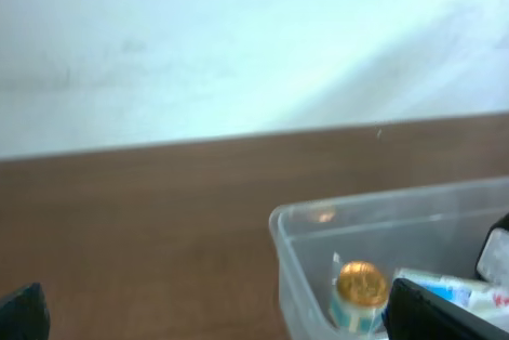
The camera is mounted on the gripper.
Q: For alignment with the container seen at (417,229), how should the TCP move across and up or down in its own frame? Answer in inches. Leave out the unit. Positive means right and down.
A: (7.4, 4.8)
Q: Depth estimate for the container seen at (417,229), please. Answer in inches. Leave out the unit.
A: 13.1
